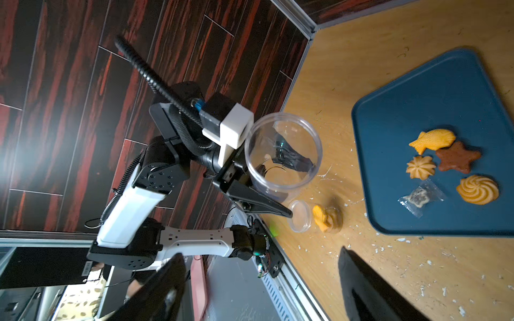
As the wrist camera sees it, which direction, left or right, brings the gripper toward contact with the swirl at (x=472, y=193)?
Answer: Right.
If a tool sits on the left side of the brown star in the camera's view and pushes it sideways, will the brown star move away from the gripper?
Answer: Yes.
